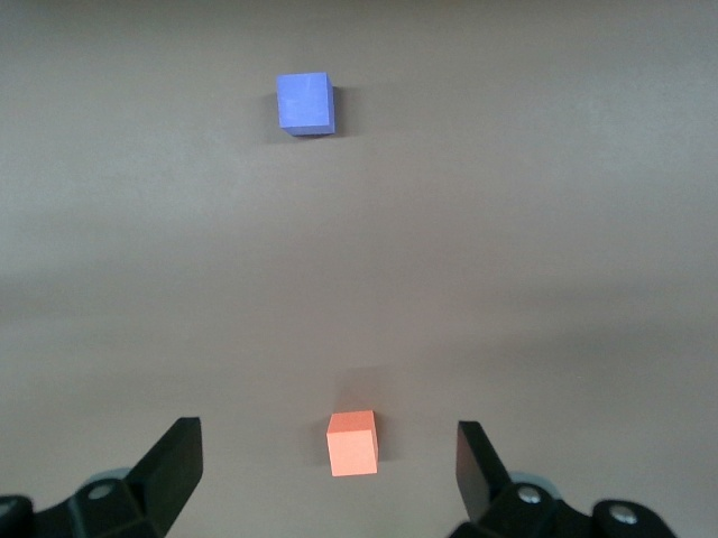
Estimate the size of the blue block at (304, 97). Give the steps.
Physical size ~ 7.0 cm
Edges: (303, 73), (307, 134)
Size in the image = sqrt((307 - 303)**2 + (134 - 73)**2) = 61 px
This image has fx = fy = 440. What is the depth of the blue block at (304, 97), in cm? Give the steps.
Distance from the camera = focal length * physical size / size in the image = 440 * 7.0 / 61 = 50.5 cm
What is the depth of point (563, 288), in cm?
58.5
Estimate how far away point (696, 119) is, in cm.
54.4
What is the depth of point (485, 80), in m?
0.55
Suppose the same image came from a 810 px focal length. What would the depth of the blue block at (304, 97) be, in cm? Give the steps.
Distance from the camera = focal length * physical size / size in the image = 810 * 7.0 / 61 = 93.0 cm
